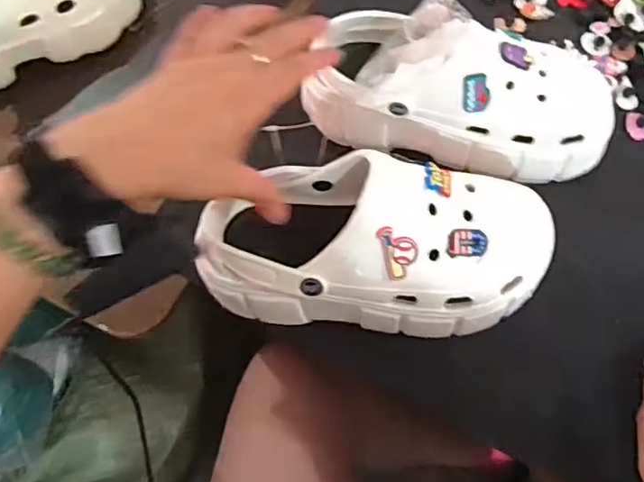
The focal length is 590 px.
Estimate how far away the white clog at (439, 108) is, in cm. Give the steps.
Edges: (311, 78), (612, 138)
True span ≈ 24.0 cm
Span in the image = √((612 − 311)² + (138 − 78)²) = 307 px
Depth = focal length × true span ÷ span in the image = 590 × 24.0 ÷ 307 = 46.1 cm
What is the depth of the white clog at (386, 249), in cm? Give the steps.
Edges: (196, 226), (551, 258)
True span ≈ 24.8 cm
Span in the image = √((551 − 196)² + (258 − 226)²) = 356 px
Depth = focal length × true span ÷ span in the image = 590 × 24.8 ÷ 356 = 41.1 cm
